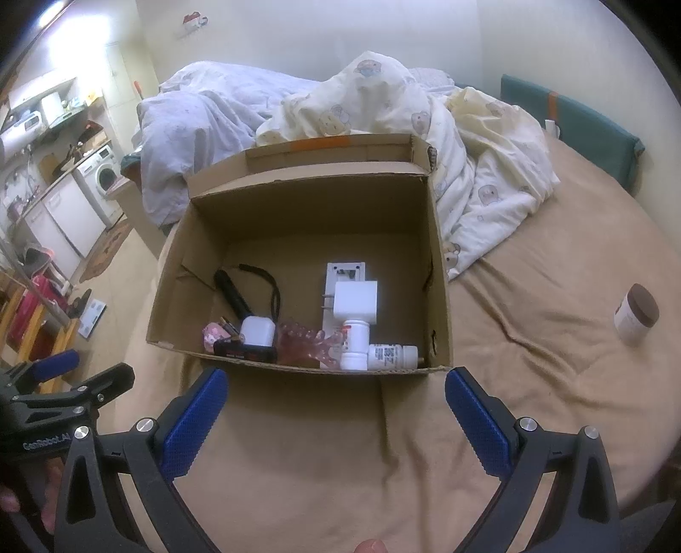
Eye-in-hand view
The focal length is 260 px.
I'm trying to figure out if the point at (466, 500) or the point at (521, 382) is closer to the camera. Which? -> the point at (466, 500)
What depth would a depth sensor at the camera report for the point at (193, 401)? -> 3.0 in
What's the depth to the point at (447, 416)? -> 8.6 in
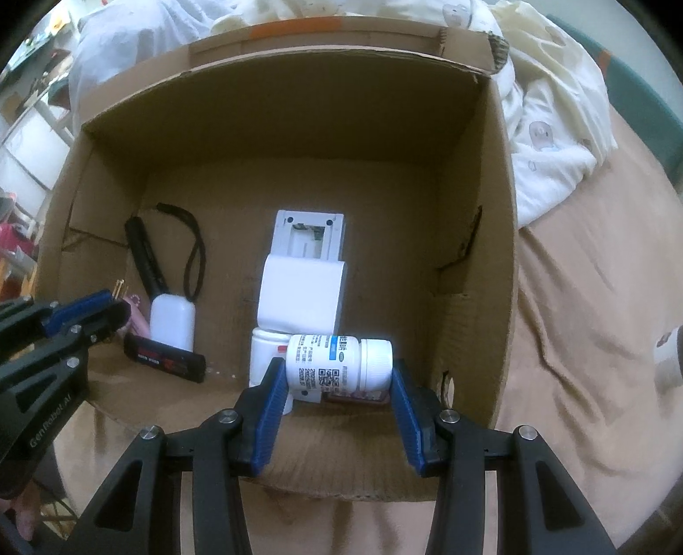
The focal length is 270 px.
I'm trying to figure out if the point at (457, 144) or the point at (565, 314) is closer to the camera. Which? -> the point at (457, 144)
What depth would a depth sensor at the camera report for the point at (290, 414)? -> 5.5 in
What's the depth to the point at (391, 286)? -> 6.9 in
